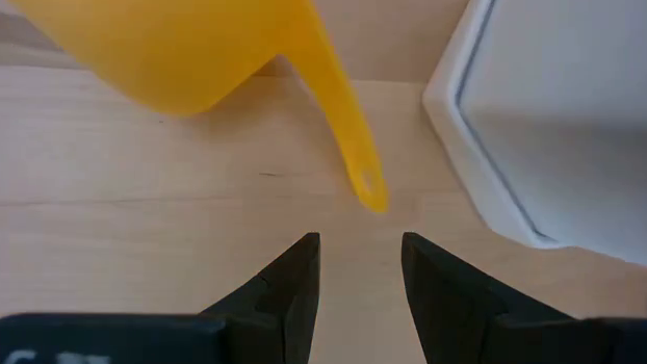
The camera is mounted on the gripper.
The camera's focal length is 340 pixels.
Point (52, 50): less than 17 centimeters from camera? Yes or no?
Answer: yes
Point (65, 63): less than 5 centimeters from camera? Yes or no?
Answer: no
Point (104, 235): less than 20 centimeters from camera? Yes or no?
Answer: yes
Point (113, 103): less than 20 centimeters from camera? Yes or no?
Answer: yes
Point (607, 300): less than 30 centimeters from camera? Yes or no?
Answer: yes
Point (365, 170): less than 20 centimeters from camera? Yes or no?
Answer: yes
